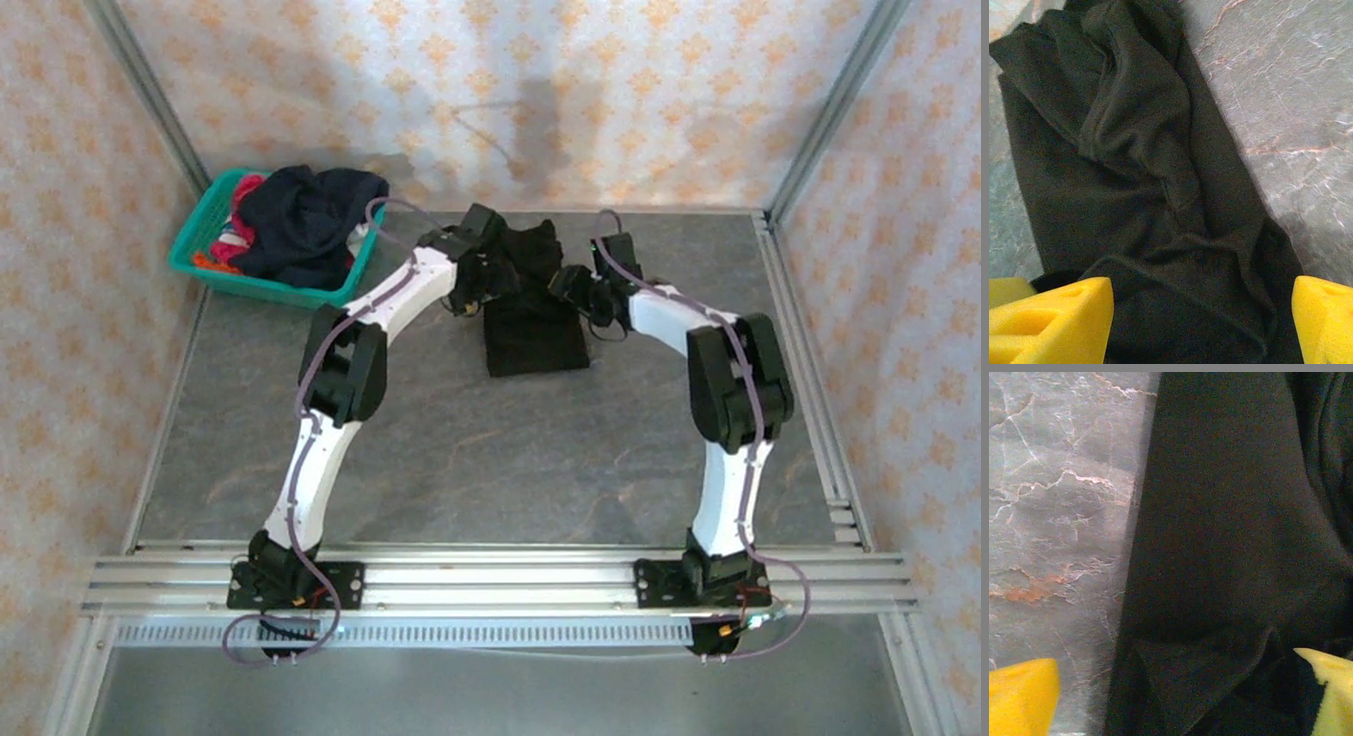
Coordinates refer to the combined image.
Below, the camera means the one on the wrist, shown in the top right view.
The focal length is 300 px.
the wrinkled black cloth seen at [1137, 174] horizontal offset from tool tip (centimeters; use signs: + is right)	-4
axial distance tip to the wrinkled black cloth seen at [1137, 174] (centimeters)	8
